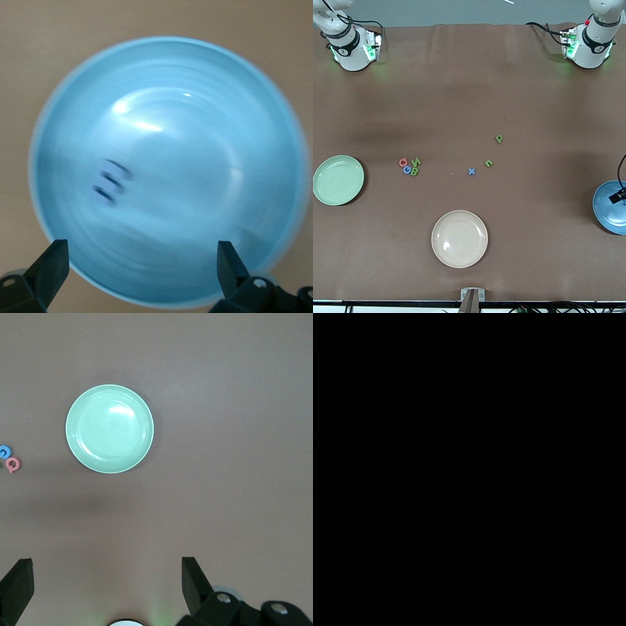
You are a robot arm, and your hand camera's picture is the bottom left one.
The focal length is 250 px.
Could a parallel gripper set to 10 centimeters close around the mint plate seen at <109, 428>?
No
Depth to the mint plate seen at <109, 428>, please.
The mint plate seen at <109, 428> sits about 58.8 centimeters away.
